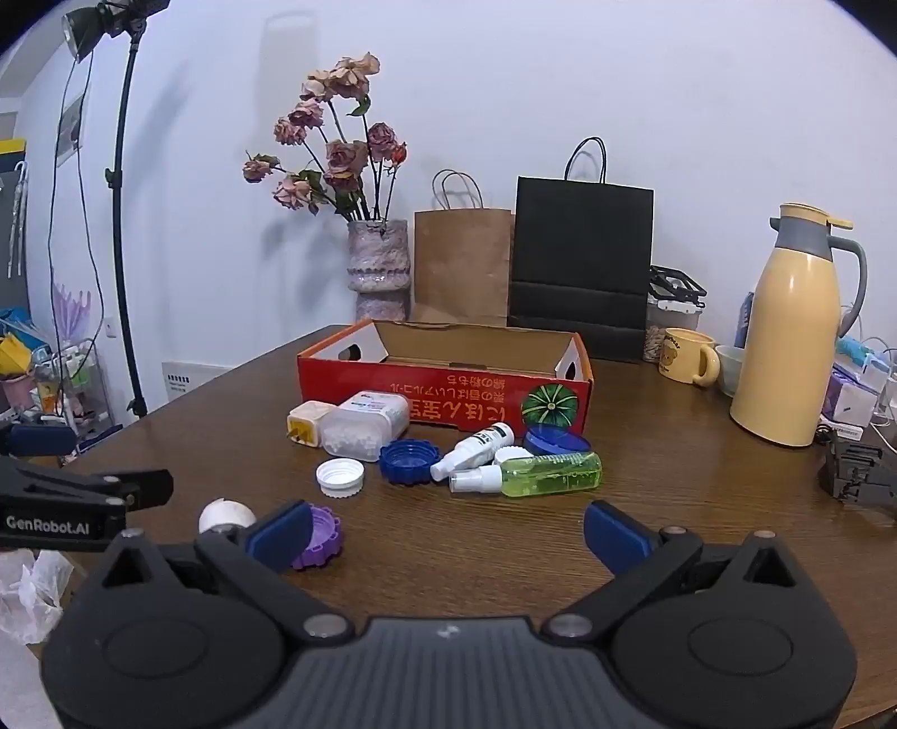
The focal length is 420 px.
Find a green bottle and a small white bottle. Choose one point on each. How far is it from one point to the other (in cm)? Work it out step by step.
Green bottle: pixel (571, 471), depth: about 34.0 cm
Small white bottle: pixel (477, 449), depth: about 37.4 cm
Gap in the image plane: about 8.0 cm
Depth gap = 37.4 - 34.0 = 3.4 cm
Straight-line distance = sqrt(gap in the image plane^2 + depth gap^2) = sqrt(8.0^2 + 3.4^2) = 8.7 cm
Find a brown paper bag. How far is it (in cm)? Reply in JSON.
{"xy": [462, 247], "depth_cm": 79.9}
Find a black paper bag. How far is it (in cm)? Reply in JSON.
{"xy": [581, 254], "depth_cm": 69.5}
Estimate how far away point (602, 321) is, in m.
0.724
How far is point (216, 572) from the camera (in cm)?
6.8
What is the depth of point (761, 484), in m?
0.348
